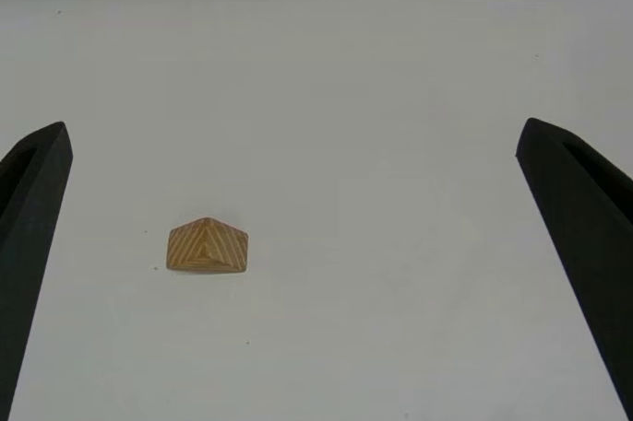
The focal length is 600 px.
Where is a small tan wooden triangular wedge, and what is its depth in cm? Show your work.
Position in the image: (207, 246)
Endpoints: (167, 245), (248, 245)
Size in pixels = 248 − 167 = 81 px
Real size ≈ 4.9 cm
Distance = focal length × real size / size in pixels = 600 × 4.9 / 81 = 36.3 cm
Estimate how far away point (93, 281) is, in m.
0.35
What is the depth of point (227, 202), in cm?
37.8
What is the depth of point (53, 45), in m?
0.44
